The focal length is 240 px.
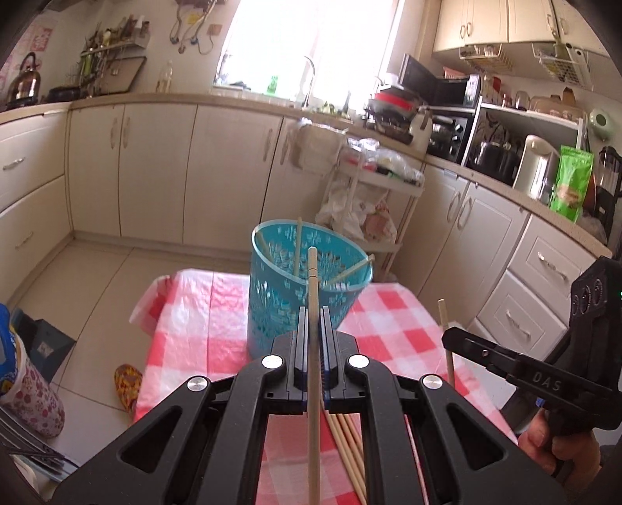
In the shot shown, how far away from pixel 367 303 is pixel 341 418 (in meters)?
0.253

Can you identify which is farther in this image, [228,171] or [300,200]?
[300,200]

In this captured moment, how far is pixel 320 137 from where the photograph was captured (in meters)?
0.826

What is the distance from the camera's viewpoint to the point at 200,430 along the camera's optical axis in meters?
0.050

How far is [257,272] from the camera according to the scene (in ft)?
0.737

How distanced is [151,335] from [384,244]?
0.926 meters

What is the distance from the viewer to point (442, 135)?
45.32 inches

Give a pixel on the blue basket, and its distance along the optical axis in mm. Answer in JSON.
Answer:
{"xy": [300, 288], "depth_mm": 200}

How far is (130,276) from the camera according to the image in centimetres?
85.7

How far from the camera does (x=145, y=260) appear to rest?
3.223ft

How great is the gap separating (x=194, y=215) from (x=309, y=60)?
1089mm

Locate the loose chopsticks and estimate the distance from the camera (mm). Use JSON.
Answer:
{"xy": [348, 441], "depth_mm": 207}

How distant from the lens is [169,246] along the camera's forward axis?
1063 mm

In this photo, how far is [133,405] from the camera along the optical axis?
14.79 inches

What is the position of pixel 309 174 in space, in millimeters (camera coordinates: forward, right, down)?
(1031, -7, -347)

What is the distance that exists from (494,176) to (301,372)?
1243mm

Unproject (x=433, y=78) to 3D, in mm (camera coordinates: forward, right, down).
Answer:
(1162, 835, -1181)

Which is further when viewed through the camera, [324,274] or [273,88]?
[273,88]

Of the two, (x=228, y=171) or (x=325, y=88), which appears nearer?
(x=228, y=171)
